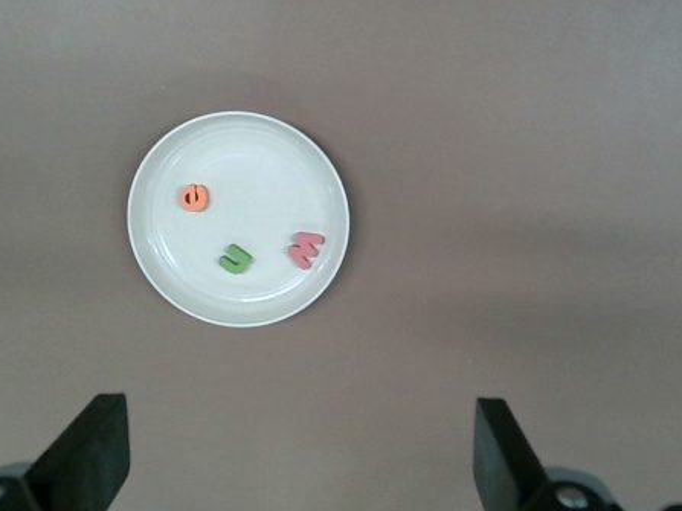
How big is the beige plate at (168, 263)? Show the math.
Actual size ≈ 20.0 cm
Opposite edges: (127, 219), (350, 219)
Apparent size = 350 - 127 = 223 px
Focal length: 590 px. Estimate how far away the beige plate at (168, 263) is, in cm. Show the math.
Distance from the camera = focal length · actual size / apparent size = 590 · 20.0 / 223 = 52.9 cm
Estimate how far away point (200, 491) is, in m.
0.606
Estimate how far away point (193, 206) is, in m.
0.542
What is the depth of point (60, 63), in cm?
52.7
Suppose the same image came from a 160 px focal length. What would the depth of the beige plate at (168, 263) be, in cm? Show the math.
Distance from the camera = focal length · actual size / apparent size = 160 · 20.0 / 223 = 14.3 cm
